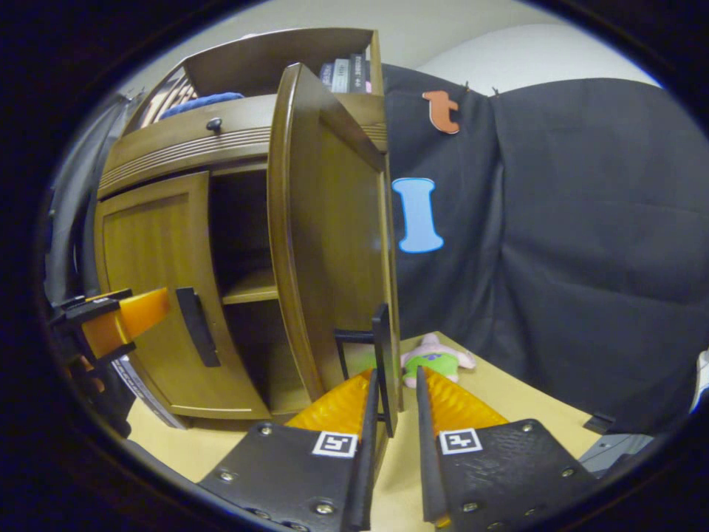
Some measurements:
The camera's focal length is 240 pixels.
less depth (the spot at x=515, y=348 vs the spot at x=556, y=301) ... the spot at x=556, y=301
Distance (the spot at x=515, y=348, the spot at x=419, y=114) ... 123 cm
distance between the spot at x=390, y=268 and the spot at x=556, y=301 ... 70 cm
more distant of the spot at x=518, y=270 / the spot at x=261, y=297 ... the spot at x=518, y=270
estimated depth of the spot at x=447, y=293 ... 85 cm
